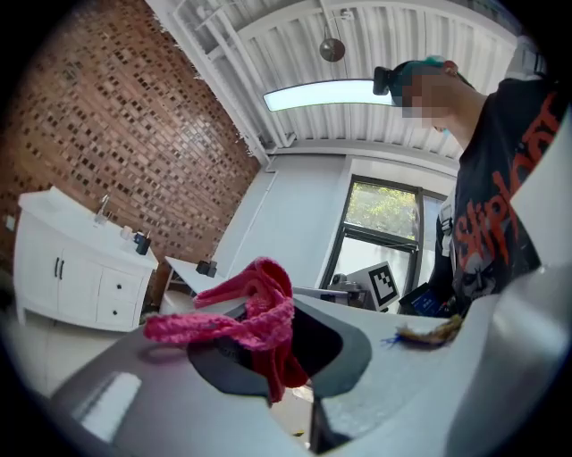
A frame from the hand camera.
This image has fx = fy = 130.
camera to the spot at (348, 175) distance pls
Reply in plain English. About 144 centimetres.
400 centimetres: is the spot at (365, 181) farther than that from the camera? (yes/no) No.
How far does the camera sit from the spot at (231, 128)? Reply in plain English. Looks like 143 centimetres.
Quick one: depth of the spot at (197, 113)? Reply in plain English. 101 centimetres from the camera.
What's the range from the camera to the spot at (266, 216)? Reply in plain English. Roughly 163 centimetres.
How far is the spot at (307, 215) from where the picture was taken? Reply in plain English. Estimated at 144 centimetres.
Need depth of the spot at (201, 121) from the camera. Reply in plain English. The depth is 108 centimetres.
